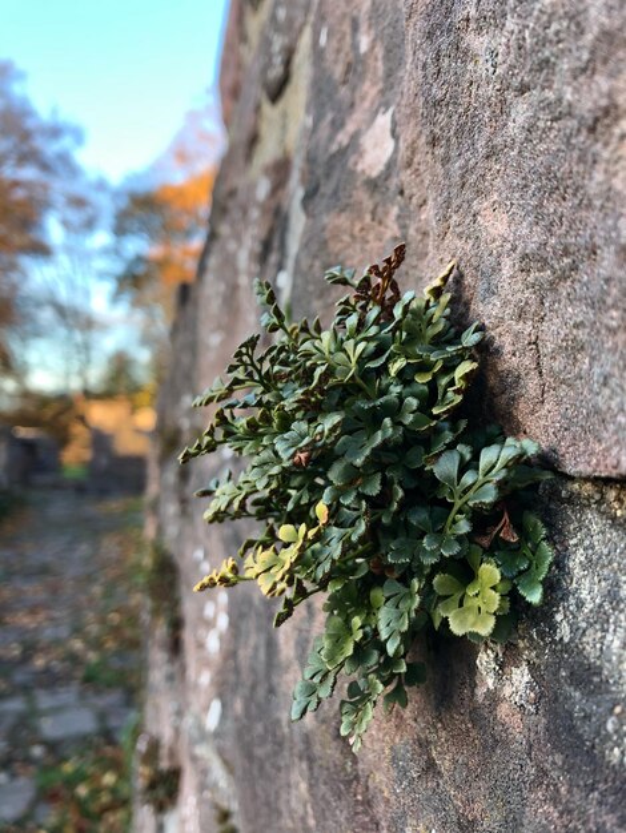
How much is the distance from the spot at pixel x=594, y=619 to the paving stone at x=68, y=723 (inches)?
A straight line from the spot at pixel x=594, y=619 to the paving stone at x=68, y=723 would be 119.5 inches long.
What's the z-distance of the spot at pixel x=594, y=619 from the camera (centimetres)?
The distance from the camera to the spot at pixel x=594, y=619 is 177.0 centimetres.
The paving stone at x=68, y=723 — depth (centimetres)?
The paving stone at x=68, y=723 sits 414.3 centimetres from the camera.
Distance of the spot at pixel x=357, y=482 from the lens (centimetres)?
Looking through the camera, the spot at pixel x=357, y=482 is about 188.0 centimetres away.
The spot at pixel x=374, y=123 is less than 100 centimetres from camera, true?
no
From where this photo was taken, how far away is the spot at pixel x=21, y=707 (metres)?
The z-distance from the camera to the spot at pixel x=21, y=707 is 4.234 metres.
